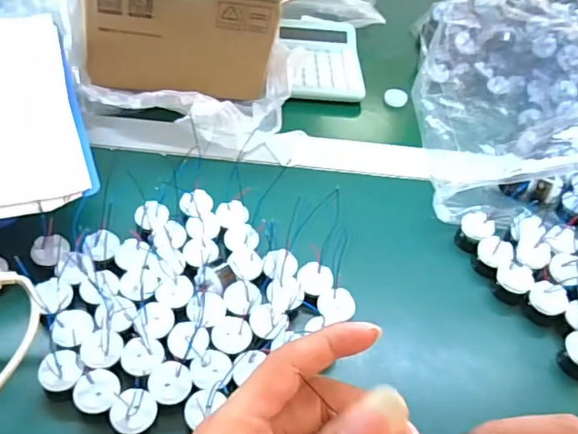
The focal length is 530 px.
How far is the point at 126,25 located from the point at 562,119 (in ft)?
1.221

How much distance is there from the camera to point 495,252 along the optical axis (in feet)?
1.138

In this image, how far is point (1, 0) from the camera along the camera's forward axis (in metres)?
0.423

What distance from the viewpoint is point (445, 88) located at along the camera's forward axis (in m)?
0.531

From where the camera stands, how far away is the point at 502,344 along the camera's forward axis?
1.066 ft

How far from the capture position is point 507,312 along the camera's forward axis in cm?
34.2

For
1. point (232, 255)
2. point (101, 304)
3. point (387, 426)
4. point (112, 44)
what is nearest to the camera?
point (387, 426)

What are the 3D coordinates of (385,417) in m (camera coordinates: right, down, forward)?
(0.029, 0.060, 0.161)

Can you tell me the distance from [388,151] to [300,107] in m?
0.139

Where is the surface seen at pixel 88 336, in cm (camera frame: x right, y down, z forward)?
(-10.8, 6.4, 28.6)

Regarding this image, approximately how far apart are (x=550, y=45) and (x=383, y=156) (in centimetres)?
23.0

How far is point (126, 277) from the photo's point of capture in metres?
0.315

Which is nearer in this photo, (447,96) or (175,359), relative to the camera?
(175,359)

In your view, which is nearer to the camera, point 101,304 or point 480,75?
point 101,304

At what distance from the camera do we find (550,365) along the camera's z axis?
31.9 cm

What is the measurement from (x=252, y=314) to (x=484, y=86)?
1.178ft

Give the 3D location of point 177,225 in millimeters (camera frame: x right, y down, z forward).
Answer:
(-73, 5, 346)

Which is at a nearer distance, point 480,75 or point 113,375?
point 113,375

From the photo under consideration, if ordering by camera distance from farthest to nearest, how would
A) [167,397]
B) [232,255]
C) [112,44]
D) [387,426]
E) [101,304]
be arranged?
[112,44]
[232,255]
[101,304]
[167,397]
[387,426]

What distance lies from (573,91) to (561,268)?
8.39 inches

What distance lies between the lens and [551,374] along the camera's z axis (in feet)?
1.036

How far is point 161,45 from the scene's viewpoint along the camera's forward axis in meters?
0.425

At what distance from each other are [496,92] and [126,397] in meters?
0.442
